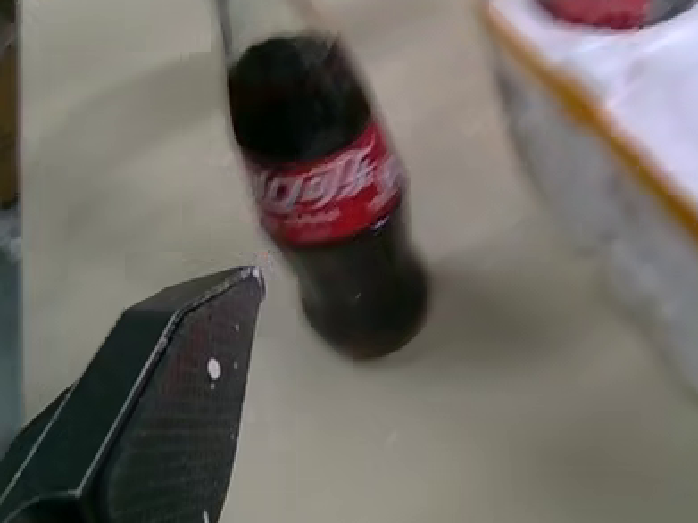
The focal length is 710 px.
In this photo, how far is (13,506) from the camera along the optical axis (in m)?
0.057

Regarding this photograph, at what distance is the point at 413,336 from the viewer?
28.1cm

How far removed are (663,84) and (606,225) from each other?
0.177 feet

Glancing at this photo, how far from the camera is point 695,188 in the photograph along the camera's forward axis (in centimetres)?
17.0

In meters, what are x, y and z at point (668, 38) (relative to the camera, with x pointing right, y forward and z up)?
(0.103, 0.218, 0.072)

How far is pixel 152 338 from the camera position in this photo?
74mm

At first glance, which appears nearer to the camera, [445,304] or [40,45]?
[445,304]

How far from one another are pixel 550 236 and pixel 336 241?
0.101m

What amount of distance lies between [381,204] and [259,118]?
5.3 cm

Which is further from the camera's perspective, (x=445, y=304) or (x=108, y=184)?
(x=108, y=184)

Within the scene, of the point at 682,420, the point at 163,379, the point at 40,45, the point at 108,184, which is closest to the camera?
the point at 163,379

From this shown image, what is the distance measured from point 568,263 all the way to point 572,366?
0.048 meters

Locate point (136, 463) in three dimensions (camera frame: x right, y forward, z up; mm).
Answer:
(-19, 64, -18)

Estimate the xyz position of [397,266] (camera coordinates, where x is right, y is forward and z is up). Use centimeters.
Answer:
(1.9, 27.0, -0.2)

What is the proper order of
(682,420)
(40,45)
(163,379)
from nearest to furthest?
1. (163,379)
2. (682,420)
3. (40,45)

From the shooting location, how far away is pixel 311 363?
0.939ft

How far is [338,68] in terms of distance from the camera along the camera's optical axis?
223 mm

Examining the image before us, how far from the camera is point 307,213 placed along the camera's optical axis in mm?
238

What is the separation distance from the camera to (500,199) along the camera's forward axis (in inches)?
12.36

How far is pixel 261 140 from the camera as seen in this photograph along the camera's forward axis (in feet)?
0.738

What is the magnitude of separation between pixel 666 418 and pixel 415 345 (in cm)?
9.6

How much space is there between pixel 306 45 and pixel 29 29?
44.5 centimetres
